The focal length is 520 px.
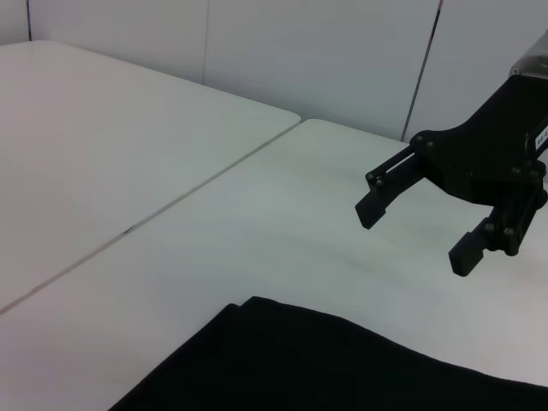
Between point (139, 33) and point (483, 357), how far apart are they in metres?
0.830

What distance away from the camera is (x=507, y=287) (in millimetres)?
524

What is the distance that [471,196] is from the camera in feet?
1.218

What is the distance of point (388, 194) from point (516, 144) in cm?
9.7

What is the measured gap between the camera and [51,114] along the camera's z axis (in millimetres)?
734

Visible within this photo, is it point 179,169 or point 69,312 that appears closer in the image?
point 69,312

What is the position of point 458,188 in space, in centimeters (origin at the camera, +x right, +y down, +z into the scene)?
(13.5, -1.4, 37.4)

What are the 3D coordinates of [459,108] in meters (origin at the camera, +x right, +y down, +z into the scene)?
(0.301, -0.158, 0.829)

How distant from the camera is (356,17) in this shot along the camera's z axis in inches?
32.72

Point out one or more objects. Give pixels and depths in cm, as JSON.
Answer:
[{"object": "shirt", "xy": [342, 368], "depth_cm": 38.7}]

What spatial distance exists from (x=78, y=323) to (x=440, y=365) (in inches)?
10.89

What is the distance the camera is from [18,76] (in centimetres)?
85.0

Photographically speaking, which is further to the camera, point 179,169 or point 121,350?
point 179,169

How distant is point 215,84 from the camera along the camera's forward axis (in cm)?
97.1

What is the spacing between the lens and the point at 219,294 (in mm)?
445

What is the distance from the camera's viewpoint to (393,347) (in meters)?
0.414

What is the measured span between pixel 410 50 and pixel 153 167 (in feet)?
1.479
